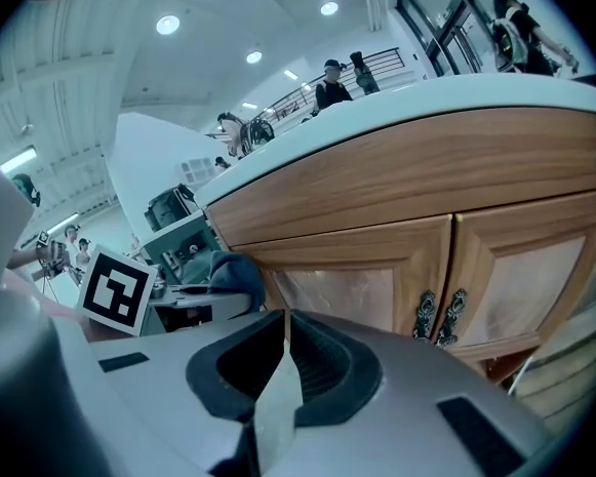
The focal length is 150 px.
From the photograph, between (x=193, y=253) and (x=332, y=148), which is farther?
(x=193, y=253)

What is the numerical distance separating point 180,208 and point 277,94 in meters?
5.206

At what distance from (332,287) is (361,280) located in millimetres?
40

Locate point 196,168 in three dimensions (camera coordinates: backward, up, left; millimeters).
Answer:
(-3183, 1732, 2497)

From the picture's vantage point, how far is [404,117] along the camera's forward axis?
0.078 meters

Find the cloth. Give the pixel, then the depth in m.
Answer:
(235, 274), 0.196 m

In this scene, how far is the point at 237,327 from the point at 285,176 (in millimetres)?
124

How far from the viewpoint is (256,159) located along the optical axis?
13.9cm

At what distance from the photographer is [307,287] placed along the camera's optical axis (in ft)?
0.702

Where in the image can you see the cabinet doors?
(490, 280)

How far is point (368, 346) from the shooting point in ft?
0.190

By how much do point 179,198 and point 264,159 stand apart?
8.170 feet

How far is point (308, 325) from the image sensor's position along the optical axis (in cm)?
8.6

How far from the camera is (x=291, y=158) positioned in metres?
0.126

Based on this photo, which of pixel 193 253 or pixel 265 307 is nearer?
pixel 265 307

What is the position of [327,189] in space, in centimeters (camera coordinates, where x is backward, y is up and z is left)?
(-12.6, 4.1, -2.5)

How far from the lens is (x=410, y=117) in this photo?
2.99 inches

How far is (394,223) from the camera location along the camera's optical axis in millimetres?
117

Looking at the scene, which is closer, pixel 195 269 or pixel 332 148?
pixel 332 148
